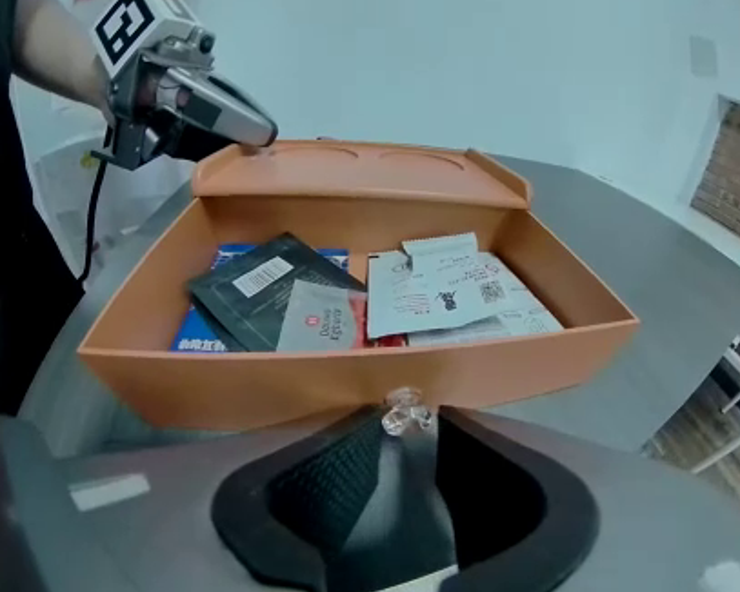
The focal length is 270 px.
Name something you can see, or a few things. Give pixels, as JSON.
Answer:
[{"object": "tiny clear packet", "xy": [404, 407]}]

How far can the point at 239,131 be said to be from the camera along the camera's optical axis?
0.210 m

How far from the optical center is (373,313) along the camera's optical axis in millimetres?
161

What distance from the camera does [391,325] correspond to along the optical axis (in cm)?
15.3

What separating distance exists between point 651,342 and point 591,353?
11.1 cm

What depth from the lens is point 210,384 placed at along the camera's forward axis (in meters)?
0.113

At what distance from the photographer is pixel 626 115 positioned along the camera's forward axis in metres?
0.659

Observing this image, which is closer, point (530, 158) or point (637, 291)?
point (637, 291)

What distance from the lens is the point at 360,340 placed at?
152mm

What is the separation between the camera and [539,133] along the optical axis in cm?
69.9

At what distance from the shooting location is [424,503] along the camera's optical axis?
0.093 meters

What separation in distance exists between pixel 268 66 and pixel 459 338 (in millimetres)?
763

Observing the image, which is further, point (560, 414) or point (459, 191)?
point (459, 191)

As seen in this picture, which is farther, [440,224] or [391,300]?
[440,224]

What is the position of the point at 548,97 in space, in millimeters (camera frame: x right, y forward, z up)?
(539, 620, 628)

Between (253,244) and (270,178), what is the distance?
5.3 centimetres

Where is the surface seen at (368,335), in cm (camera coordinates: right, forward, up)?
(-0.1, 15.3, -2.2)

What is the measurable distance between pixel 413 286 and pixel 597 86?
110.7cm
